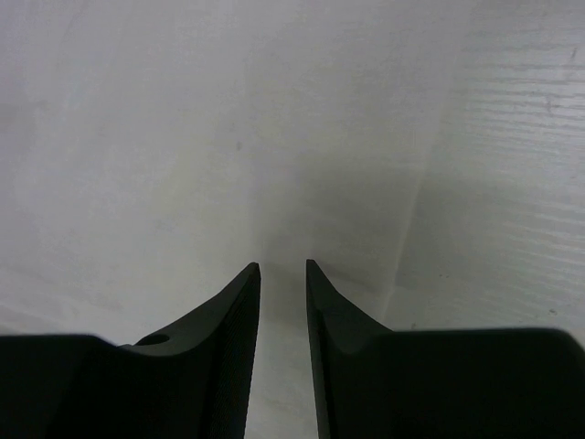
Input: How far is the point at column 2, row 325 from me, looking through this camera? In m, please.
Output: Depth: 0.298 m.
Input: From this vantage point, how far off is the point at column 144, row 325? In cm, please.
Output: Close to 21.1 cm.
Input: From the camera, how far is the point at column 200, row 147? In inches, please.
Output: Maybe 6.9 in.
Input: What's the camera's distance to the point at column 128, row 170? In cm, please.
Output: Depth: 20.1 cm.
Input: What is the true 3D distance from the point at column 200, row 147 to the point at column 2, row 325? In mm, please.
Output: My estimate is 263 mm.
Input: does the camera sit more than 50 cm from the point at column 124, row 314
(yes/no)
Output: No
